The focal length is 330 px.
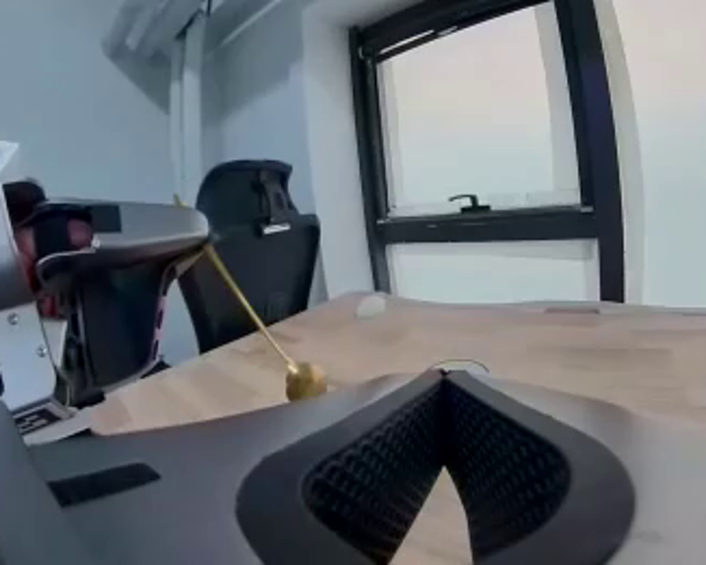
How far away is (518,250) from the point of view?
969 millimetres

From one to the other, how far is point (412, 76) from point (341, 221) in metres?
0.618

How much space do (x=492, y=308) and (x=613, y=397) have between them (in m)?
0.389

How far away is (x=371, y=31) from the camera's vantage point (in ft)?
3.564

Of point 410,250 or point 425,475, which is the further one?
point 410,250

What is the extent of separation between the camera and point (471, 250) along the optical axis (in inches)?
42.96

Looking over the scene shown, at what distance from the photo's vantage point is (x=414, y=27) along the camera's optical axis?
37.48 inches

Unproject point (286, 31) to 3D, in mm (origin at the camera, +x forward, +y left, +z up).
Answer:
(1047, 310, 912)

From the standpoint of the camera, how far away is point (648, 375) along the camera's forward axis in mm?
334

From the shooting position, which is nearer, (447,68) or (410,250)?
(447,68)

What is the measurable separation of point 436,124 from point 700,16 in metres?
0.954

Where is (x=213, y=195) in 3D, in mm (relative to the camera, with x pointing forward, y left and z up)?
(812, 353, 199)

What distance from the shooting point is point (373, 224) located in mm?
1291

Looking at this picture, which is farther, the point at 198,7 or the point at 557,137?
the point at 198,7

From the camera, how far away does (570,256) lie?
2.811ft

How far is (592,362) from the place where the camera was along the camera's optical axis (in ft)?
1.348

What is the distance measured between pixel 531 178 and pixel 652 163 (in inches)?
15.03

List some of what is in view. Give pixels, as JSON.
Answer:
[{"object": "spoon", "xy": [258, 327]}]
